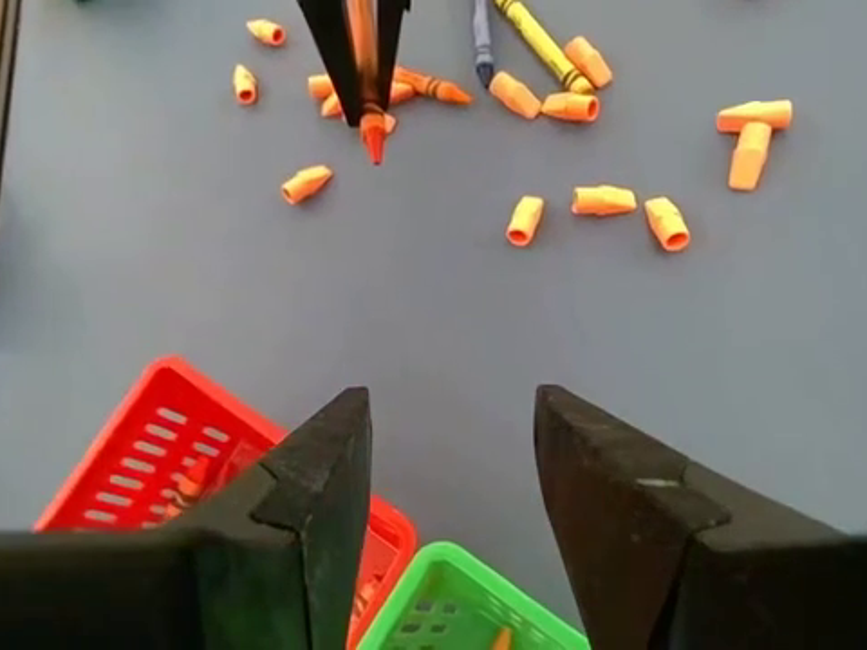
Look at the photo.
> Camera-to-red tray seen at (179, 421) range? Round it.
Approximately 22 cm.
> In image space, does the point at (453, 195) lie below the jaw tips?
No.
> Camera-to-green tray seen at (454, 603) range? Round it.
Approximately 17 cm.
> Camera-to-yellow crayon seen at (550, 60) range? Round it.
Approximately 27 cm.
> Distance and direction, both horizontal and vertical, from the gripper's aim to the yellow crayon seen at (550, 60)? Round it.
Shift it 6 cm to the right and 7 cm up.
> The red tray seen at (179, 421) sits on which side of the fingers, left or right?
Left!
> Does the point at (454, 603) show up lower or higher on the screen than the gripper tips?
The point at (454, 603) is lower in the photo.
